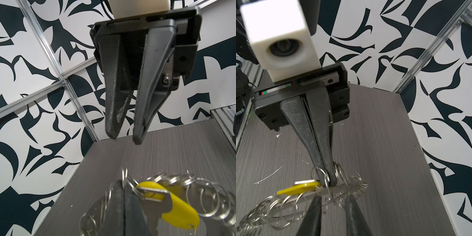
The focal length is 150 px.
Q: Measured only along the gripper's pointing direction, how far away from the fingertips is the flat grey disc at column 335, row 190 in inches?
A: Approx. 0.8 in
